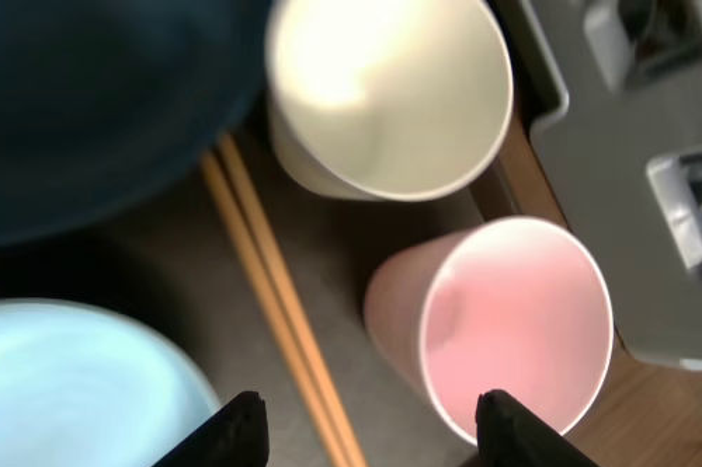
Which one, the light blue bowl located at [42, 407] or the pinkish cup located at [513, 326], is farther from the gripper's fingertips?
light blue bowl
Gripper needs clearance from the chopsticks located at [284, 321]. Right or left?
right
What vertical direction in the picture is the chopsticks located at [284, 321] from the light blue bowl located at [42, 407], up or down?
up
